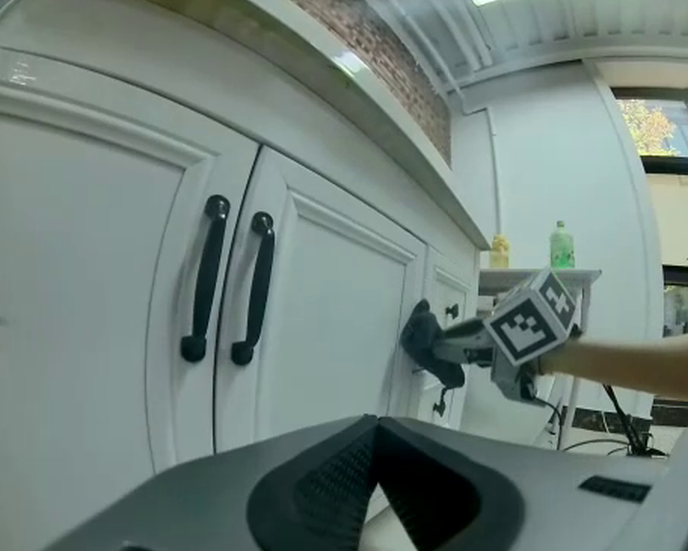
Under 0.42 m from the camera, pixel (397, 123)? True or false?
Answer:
True.
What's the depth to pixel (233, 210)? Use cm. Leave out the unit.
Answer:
18.2
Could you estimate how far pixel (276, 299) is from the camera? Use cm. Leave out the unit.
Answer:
20.3
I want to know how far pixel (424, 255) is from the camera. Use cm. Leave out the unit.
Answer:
37.9
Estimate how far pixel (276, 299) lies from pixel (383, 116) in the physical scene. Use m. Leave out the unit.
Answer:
0.252
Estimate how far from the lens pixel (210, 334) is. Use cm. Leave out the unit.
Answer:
16.3
